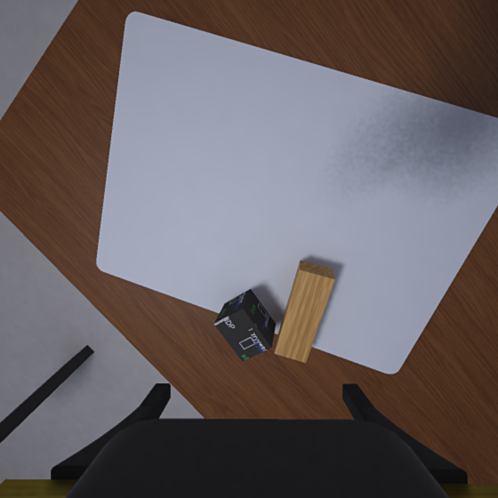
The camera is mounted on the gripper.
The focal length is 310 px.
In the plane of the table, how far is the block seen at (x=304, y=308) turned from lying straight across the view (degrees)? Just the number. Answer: 78
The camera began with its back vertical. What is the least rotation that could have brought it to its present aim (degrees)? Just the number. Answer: 69
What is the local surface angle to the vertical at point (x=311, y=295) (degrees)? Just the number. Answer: 90
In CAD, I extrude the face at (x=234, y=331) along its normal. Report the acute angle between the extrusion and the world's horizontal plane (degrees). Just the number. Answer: 90
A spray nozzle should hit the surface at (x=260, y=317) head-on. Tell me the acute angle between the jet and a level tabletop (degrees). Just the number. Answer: 0
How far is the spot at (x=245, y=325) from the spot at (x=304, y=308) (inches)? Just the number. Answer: 3
